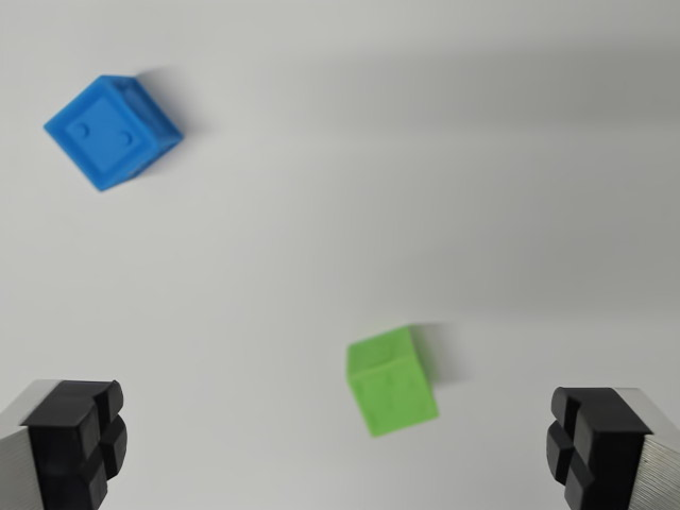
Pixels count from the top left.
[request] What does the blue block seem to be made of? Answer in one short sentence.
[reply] It seems to be made of a soft plastic or rubber.
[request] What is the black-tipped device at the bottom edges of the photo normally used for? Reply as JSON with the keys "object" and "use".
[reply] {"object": "gripper", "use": "grasping and holding objects"}
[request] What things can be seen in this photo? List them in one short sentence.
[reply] There is a blue block, a green block and two black-tipped gripper fingers over a plain pale surface.
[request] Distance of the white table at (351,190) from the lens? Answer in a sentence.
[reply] It's 405 mm away.
